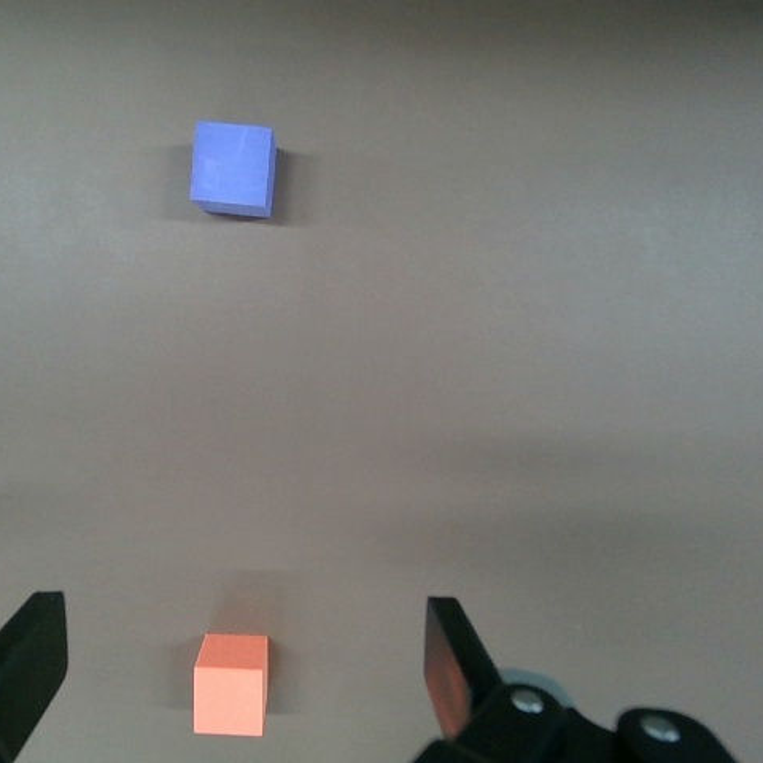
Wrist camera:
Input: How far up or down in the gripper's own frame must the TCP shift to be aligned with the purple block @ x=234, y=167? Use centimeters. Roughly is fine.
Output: 19 cm up
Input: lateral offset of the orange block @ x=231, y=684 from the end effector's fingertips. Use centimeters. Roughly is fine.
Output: 4 cm left
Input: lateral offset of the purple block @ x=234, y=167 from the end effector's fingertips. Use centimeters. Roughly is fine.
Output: 3 cm left
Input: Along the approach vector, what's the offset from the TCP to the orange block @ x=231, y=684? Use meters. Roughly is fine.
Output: about 0.34 m
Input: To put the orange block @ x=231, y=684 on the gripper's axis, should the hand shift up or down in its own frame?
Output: down
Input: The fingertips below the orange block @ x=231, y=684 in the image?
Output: no
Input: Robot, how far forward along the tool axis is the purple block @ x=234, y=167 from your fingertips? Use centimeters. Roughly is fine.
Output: about 33 cm
